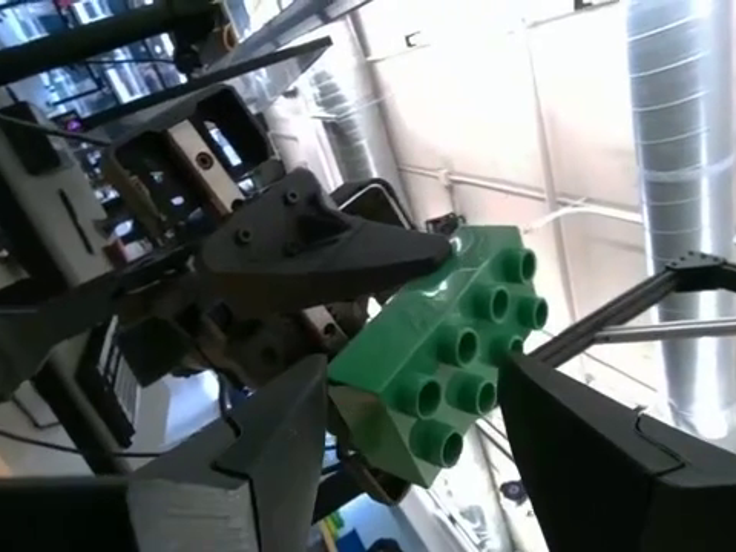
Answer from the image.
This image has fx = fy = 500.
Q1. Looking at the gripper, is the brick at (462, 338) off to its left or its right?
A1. right

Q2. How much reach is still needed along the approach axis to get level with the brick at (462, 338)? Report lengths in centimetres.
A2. 0.9 centimetres

